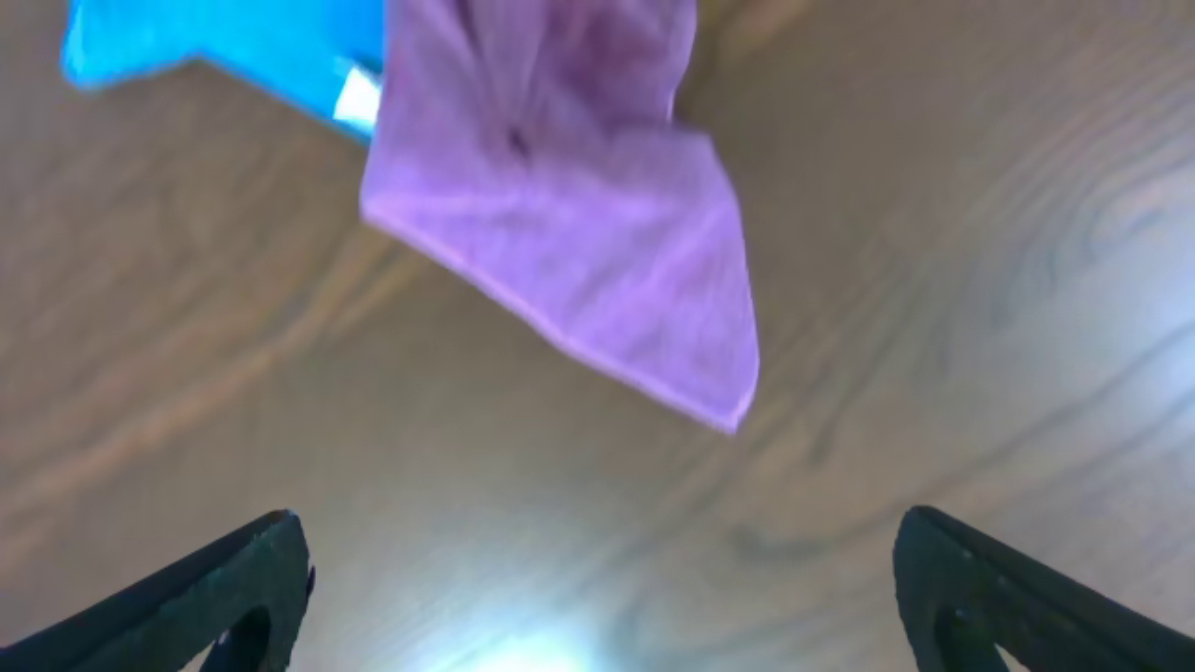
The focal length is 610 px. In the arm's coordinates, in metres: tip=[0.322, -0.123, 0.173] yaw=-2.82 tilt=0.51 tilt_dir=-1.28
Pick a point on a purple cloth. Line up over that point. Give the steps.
Purple cloth: pixel (581, 223)
Spot straight below the gripper: (585, 442)
Error right in the picture ~ -0.003 m
Error up in the picture ~ 0.098 m
Picture right, in the arm's axes = (cos(yaw), sin(yaw)) = (cos(-2.82), sin(-2.82)) = (-0.949, -0.316)
Picture up, in the arm's axes = (-sin(yaw), cos(yaw)) = (0.316, -0.949)
Move = error right * picture right + error up * picture up = -0.003 * (-0.949, -0.316) + 0.098 * (0.316, -0.949) = (0.034, -0.092) m
Goal = tip + move = (0.322, -0.123) + (0.034, -0.092) = (0.356, -0.215) m
Distance to move = sqrt(0.034**2 + (-0.092)**2) = 0.098 m
Lined up before moving (within 0.02 m)? 0.098 >= 0.02, so no
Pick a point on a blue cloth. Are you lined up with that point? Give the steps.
Blue cloth: pixel (226, 55)
Spot straight below the gripper: (585, 442)
Error right in the picture ~ -0.163 m
Error up in the picture ~ 0.170 m
Picture right, in the arm's axes = (cos(yaw), sin(yaw)) = (cos(-2.82), sin(-2.82)) = (-0.949, -0.316)
Picture up, in the arm's axes = (-sin(yaw), cos(yaw)) = (0.316, -0.949)
Move = error right * picture right + error up * picture up = -0.163 * (-0.949, -0.316) + 0.170 * (0.316, -0.949) = (0.208, -0.110) m
Goal = tip + move = (0.322, -0.123) + (0.208, -0.110) = (0.530, -0.233) m
Distance to move = sqrt(0.208**2 + (-0.110)**2) = 0.235 m
Lined up (within 0.02 m)? 0.235 >= 0.02, so no
